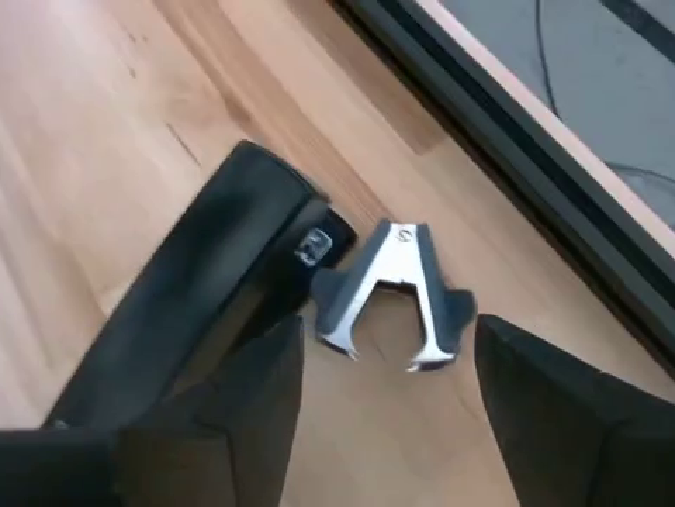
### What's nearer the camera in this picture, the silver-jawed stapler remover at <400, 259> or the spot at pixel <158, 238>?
the silver-jawed stapler remover at <400, 259>

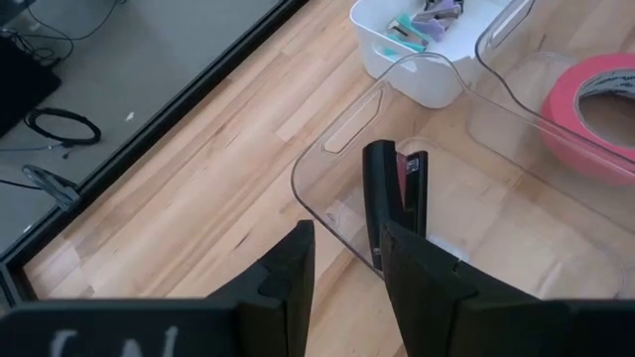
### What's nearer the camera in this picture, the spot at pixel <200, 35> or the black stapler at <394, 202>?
the black stapler at <394, 202>

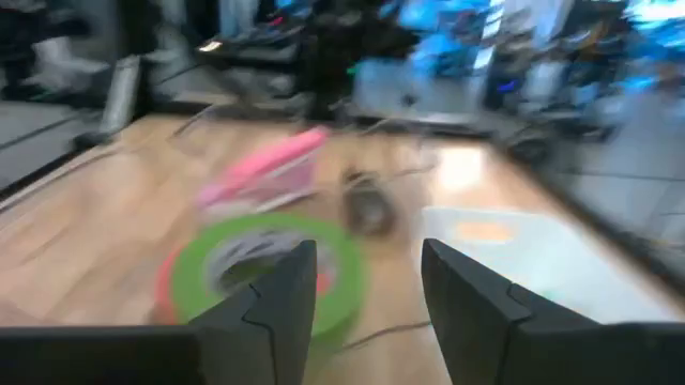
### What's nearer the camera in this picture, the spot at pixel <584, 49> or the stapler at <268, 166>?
the stapler at <268, 166>

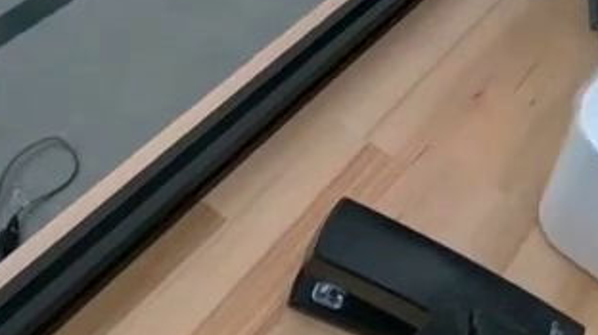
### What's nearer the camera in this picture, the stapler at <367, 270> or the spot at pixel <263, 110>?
the stapler at <367, 270>

